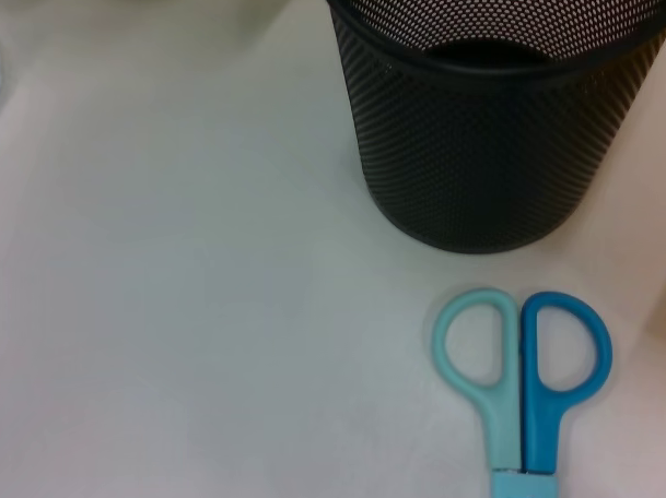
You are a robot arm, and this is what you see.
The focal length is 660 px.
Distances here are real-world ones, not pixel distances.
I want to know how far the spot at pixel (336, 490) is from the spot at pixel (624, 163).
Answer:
Roughly 5.6 inches
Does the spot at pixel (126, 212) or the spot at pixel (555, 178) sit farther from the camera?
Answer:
The spot at pixel (126, 212)
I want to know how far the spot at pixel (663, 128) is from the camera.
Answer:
Roughly 8.8 inches
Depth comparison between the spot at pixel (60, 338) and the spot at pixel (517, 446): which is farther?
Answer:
The spot at pixel (60, 338)
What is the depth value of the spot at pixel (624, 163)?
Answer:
Roughly 8.7 inches
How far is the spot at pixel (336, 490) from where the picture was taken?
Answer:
Roughly 7.7 inches
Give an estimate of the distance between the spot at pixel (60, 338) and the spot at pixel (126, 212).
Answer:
Roughly 1.9 inches
